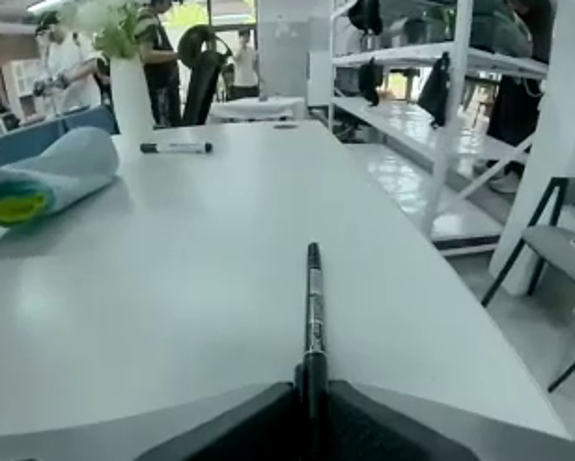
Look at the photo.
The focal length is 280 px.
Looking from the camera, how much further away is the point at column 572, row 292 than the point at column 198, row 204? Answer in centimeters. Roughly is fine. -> Around 80 cm
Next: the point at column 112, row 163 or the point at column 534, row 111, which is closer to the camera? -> The point at column 112, row 163
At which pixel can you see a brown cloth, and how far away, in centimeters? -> Brown cloth not found
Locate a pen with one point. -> column 312, row 312
